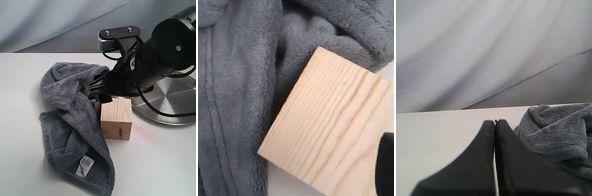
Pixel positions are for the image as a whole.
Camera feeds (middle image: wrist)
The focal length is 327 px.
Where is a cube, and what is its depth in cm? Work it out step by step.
Position in the image: (346, 135)
Endpoints: (314, 188), (373, 73)
Apparent size = √((373 - 314)² + (188 - 73)²) = 129 px
Real size ≈ 8.1 cm
Depth = focal length · real size / apparent size = 327 · 8.1 / 129 = 20.5 cm
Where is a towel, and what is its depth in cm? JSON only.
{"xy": [233, 67], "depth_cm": 25.2}
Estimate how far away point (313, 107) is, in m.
0.21
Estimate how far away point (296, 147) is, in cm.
20.6
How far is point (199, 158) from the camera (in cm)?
24.5
